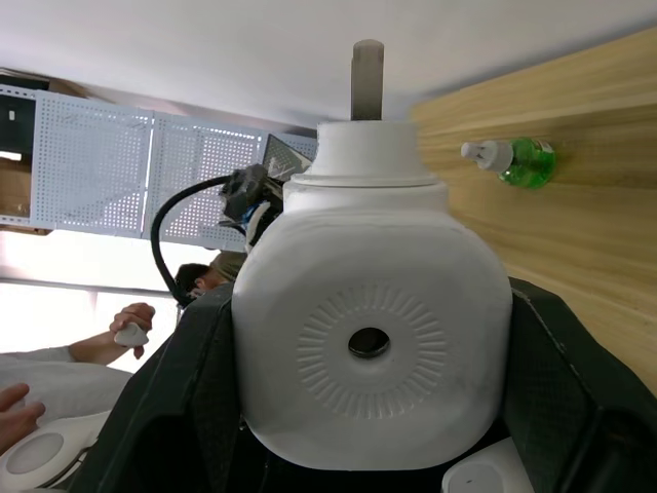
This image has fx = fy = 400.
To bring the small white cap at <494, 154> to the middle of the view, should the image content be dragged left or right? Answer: left
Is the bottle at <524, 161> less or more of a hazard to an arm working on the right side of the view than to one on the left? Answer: more
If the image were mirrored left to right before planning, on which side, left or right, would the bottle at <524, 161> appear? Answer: left
